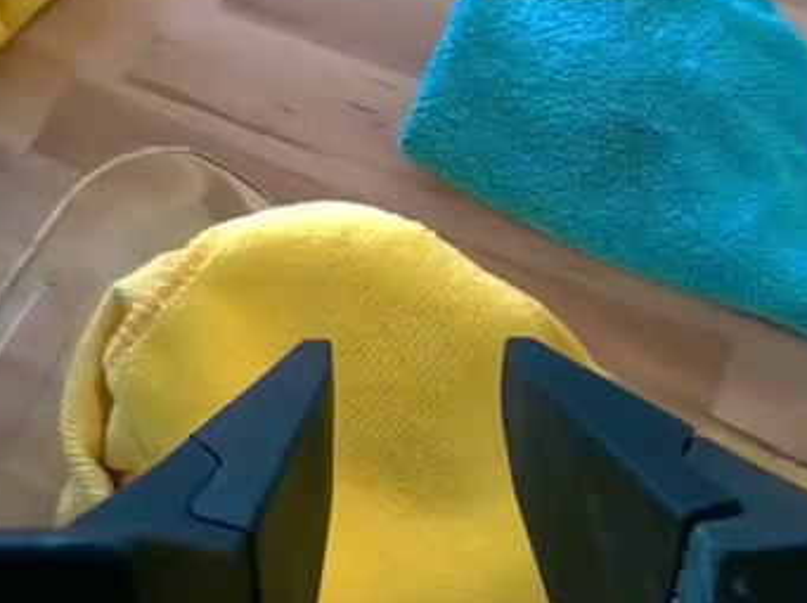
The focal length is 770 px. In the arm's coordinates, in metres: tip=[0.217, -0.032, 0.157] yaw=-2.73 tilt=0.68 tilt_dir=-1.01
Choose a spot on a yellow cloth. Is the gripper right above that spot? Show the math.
Yellow cloth: at (365, 355)
Where the gripper would land: (437, 415)
Offset right in the picture ≈ -0.015 m
Offset up in the picture ≈ 0.013 m
Picture right, in the arm's axes = (cos(yaw), sin(yaw)) = (cos(-2.73), sin(-2.73)) = (-0.916, -0.400)
Picture up, in the arm's axes = (-sin(yaw), cos(yaw)) = (0.400, -0.916)
Move = offset right * picture right + offset up * picture up = -0.015 * (-0.916, -0.400) + 0.013 * (0.400, -0.916) = (0.019, -0.006) m
New position = tip + move = (0.217, -0.032) + (0.019, -0.006) = (0.236, -0.038) m
Distance to move = sqrt(0.019^2 + (-0.006)^2) = 0.01992 m
Lined up (within 0.02 m)? 0.01992 < 0.02, so yes
